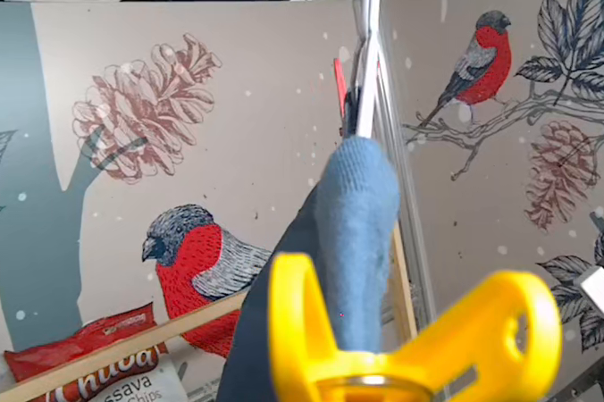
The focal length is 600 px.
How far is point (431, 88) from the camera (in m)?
1.057
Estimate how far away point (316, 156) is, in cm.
104.2
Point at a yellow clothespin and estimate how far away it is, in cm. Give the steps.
Location: (354, 399)
Opposite edges: (272, 374), (556, 374)
Apparent span = 556 − 272 = 284 px
Real span ≈ 3.4 cm
Depth = focal length × real span ÷ apparent span = 600 × 3.4 ÷ 284 = 7.2 cm
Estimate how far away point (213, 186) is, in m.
0.901
